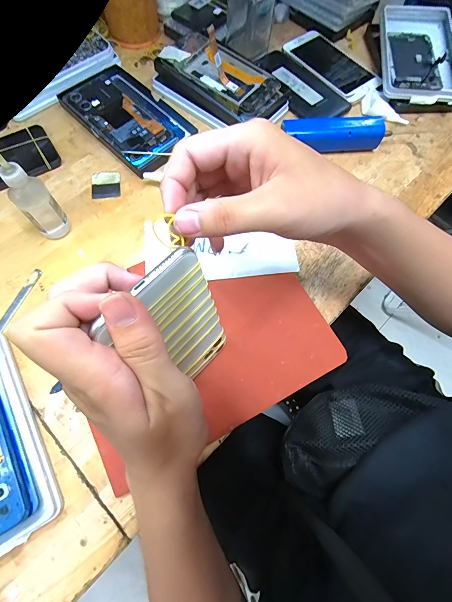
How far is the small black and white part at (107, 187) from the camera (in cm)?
38.3
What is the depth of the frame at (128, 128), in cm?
41.6
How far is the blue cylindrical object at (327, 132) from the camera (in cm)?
39.9
